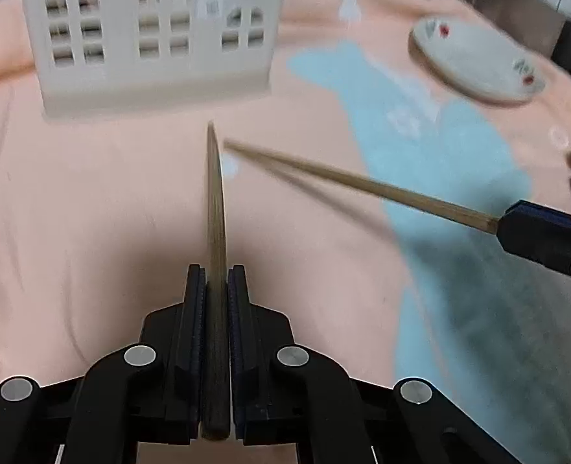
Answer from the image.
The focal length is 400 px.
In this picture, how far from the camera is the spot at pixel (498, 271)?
Its depth is about 9.8 inches.
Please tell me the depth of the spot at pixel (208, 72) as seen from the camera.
Roughly 11.1 inches.
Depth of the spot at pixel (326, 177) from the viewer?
Roughly 10.5 inches.
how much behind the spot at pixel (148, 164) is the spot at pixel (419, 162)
The spot at pixel (419, 162) is farther by 2.3 inches.
